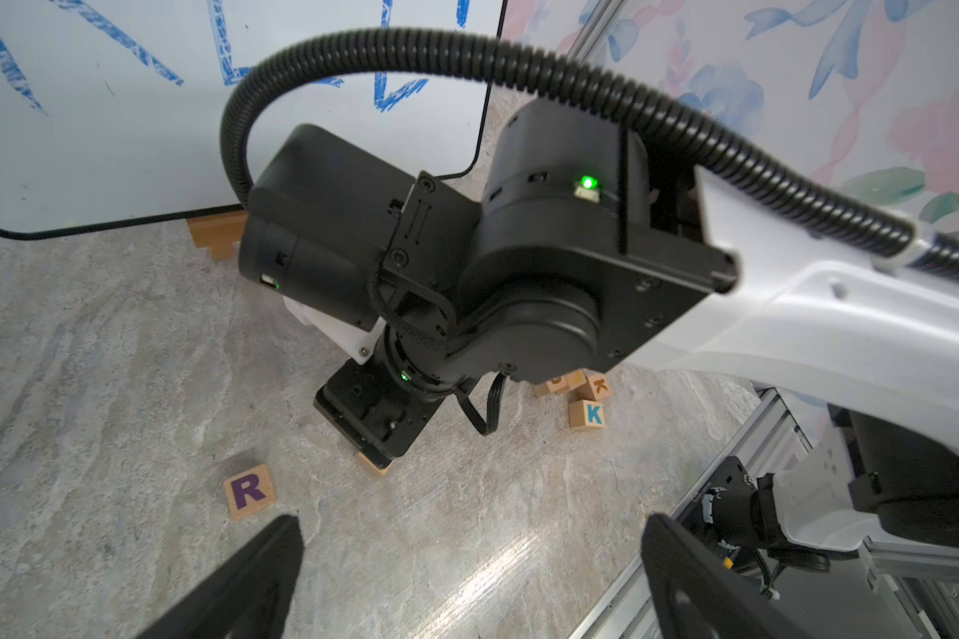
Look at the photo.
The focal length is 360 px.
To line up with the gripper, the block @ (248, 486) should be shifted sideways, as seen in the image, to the right.
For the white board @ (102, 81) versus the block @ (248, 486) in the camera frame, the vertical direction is up.
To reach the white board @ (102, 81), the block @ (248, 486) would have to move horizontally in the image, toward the left.
